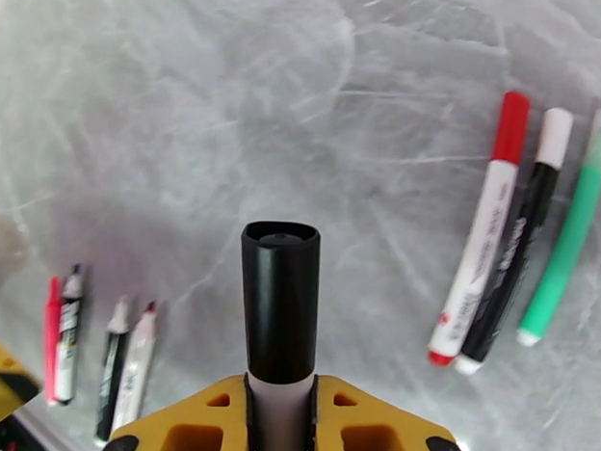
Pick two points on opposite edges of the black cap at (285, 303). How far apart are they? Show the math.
Physical size ≈ 1.4 cm
Opposite edges: (244, 303), (317, 303)
Apparent size = 317 - 244 = 73 px
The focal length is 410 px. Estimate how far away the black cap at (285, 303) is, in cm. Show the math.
Depth = focal length · physical size / apparent size = 410 · 1.4 / 73 = 7.9 cm
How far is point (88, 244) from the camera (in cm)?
30.0
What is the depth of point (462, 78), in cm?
20.7
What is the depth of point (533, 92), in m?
0.189
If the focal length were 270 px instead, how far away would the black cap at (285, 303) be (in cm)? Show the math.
Depth = focal length · physical size / apparent size = 270 · 1.4 / 73 = 5.2 cm
